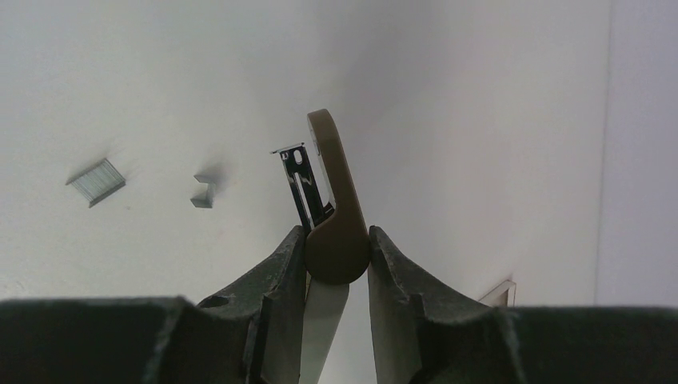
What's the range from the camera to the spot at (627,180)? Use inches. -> 17.8 inches
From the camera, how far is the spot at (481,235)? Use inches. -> 12.9 inches
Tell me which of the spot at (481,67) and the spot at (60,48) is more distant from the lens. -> The spot at (481,67)
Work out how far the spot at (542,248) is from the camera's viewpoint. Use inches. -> 16.3 inches
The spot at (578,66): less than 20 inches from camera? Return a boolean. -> True
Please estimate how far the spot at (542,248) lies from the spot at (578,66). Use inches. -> 8.2 inches
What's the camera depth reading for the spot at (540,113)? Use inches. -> 13.1 inches
